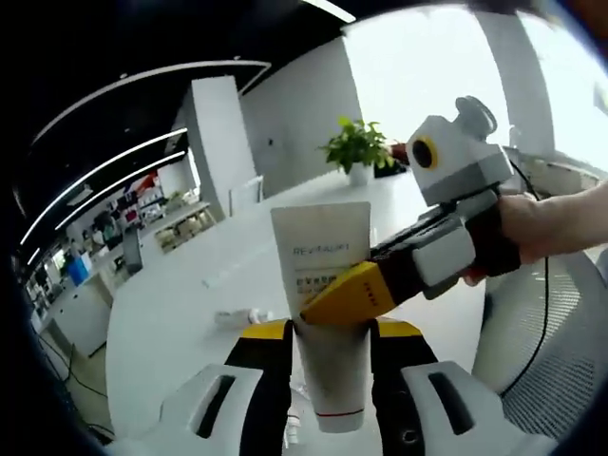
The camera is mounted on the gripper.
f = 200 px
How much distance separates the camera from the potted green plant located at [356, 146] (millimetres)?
approx. 907 millimetres

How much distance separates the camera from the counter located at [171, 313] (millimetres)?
approx. 375 millimetres

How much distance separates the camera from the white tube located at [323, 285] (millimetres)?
approx. 97 millimetres

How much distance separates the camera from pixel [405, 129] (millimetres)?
approx. 1919 millimetres

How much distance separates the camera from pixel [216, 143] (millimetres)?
approx. 2171 millimetres

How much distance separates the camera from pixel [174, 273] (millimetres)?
approx. 574 millimetres

